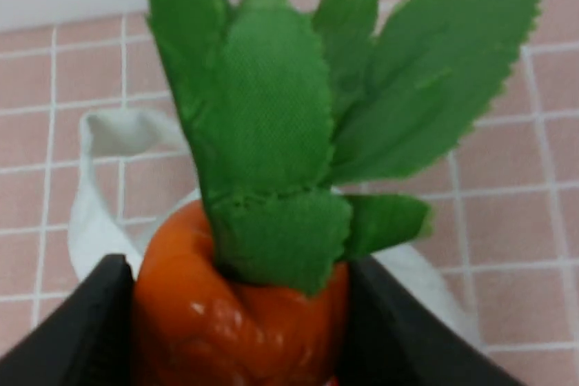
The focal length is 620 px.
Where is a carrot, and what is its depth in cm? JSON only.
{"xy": [227, 333], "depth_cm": 8.5}
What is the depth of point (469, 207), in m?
0.333
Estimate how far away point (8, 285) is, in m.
0.360
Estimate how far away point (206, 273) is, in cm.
8.9
